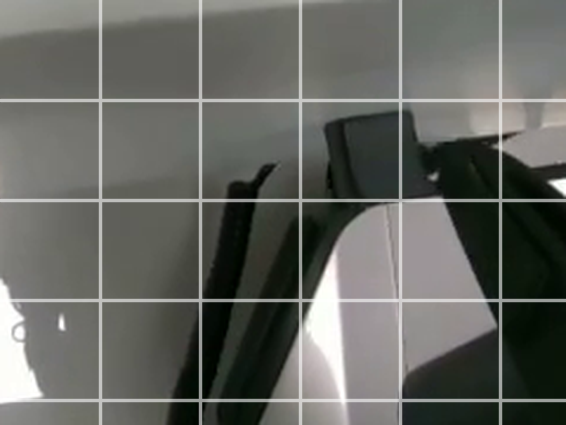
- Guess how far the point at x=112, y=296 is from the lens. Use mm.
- Depth: 566 millimetres.
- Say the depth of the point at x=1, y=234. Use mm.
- It's about 541 millimetres away.
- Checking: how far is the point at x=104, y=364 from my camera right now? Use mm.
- Roughly 568 millimetres.
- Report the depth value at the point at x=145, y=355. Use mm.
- I'd estimate 578 millimetres.
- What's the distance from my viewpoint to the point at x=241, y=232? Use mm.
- Its depth is about 511 millimetres.
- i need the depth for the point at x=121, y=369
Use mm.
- Close to 572 millimetres.
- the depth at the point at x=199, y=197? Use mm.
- Approximately 587 millimetres.
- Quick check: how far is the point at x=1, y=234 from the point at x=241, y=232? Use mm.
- Estimated: 179 millimetres.
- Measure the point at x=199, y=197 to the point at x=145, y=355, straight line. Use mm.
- Just about 126 millimetres.
